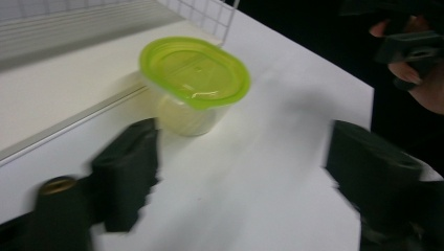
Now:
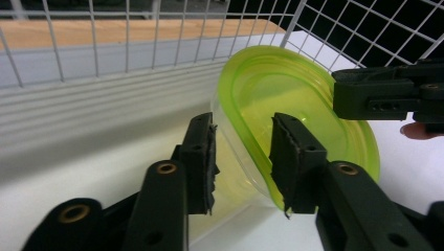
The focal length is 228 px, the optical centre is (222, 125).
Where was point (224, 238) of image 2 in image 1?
[105, 120]
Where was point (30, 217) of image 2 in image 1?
out of view
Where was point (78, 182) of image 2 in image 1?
out of view
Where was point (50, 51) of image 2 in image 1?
out of view
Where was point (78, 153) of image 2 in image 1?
out of view
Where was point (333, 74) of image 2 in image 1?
moved
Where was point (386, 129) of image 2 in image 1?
[247, 49]
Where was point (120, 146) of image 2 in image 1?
[4, 72]
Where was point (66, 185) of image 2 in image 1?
out of view
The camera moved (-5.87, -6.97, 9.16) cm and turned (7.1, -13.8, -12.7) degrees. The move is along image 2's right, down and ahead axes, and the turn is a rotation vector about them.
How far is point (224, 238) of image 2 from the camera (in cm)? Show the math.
Same point in image 1: (105, 120)
Lens distortion: small
Without the rotation = (105, 120) rotated by (-7.1, 13.8, 12.7) degrees = (168, 130)
Parallax in y = 130 - 238 = -108 px
Pixels from centre = 130 - 125 = 5 px
Depth = (focal length * move down - pixels from centre * move ahead) / parallax = (228 * (-6.97) - 5 * 9.16) / (-108) = (-1589.16 - 45.8) / (-108) = -1634.96 / (-108) = 15.1 cm
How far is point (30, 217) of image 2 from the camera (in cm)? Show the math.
Same point in image 1: out of view, so can't triangulate
Estimated depth ≈ 11.3 cm
